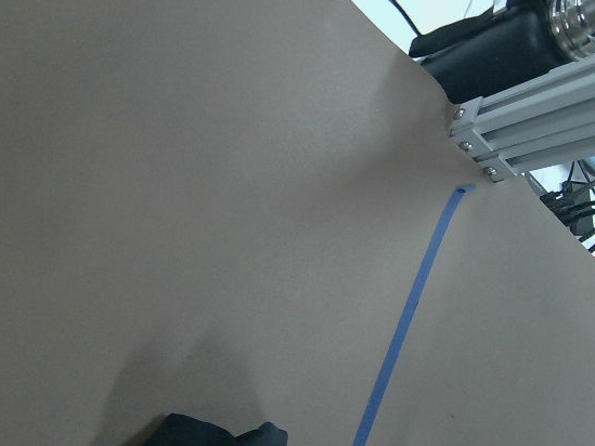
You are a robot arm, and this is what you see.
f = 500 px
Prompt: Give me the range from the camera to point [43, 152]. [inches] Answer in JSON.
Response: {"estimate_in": 9.7}

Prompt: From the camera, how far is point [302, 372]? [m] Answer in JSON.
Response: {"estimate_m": 0.304}

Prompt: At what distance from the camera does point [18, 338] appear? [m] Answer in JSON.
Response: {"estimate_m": 0.231}

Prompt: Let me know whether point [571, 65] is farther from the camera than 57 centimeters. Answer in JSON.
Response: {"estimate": false}

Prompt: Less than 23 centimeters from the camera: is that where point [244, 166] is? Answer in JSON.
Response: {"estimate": false}

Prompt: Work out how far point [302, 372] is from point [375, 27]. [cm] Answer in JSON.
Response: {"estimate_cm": 25.2}

